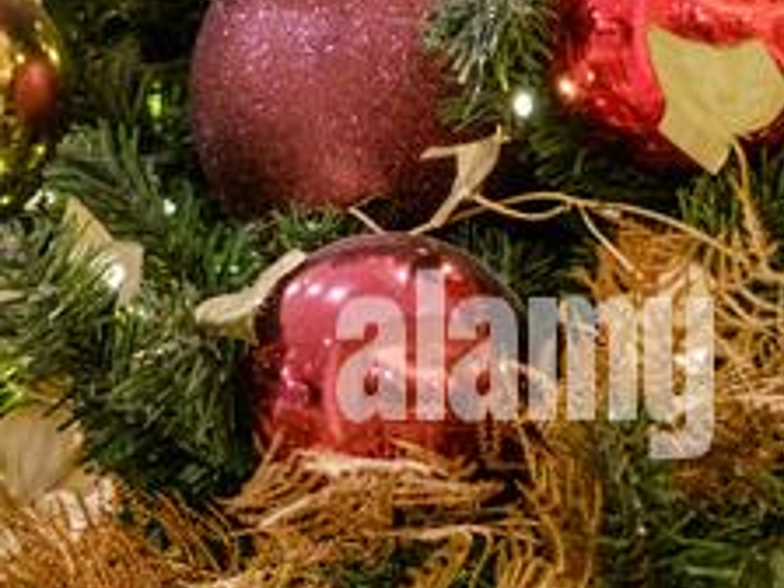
Question: width of the beige dried leaf seen at [715, 92]? I need it in inches.
Answer: 1.4

Question: How far from the camera would you say the beige dried leaf seen at [715, 92] is? I need it in inches.
Answer: 29.9

